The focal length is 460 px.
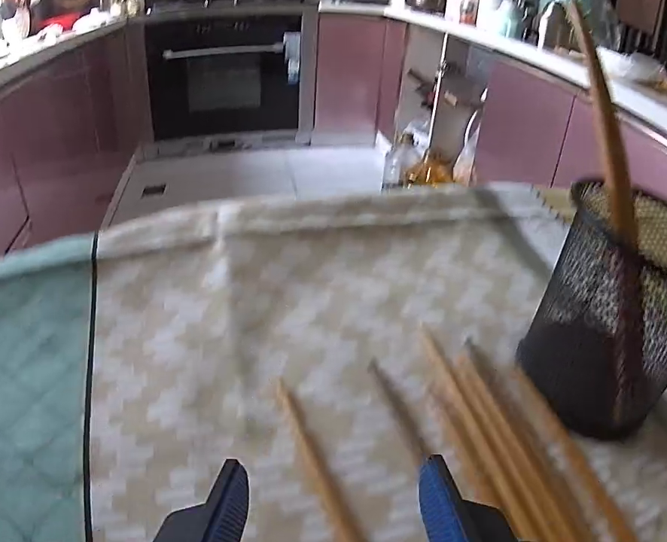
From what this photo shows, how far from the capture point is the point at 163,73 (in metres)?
1.98

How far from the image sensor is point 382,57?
7.106ft

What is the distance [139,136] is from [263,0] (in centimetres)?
90.5

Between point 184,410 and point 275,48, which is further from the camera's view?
point 275,48

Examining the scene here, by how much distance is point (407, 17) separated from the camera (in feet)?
5.72

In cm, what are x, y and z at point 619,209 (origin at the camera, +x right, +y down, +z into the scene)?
(12.7, -3.3, 17.9)

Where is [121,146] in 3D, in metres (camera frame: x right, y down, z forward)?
(-0.936, -0.591, 1.884)

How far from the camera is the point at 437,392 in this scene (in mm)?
202

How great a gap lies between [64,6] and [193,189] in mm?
1338

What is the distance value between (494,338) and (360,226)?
113 mm

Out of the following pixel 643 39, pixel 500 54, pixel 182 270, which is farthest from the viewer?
pixel 643 39

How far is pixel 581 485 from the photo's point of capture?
16.2 centimetres

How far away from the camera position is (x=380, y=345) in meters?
0.22

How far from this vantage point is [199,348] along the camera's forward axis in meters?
0.21

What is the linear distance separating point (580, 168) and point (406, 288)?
2.829ft

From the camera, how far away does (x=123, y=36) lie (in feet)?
5.89

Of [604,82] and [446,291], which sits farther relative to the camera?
[446,291]

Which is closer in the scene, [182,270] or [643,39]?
[182,270]

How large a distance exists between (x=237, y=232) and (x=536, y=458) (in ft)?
0.67

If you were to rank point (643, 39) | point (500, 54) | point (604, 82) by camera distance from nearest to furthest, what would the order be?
point (604, 82), point (500, 54), point (643, 39)

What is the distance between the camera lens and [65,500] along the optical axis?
142 millimetres

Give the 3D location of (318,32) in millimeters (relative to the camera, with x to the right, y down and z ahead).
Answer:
(-71, -1158, 2027)
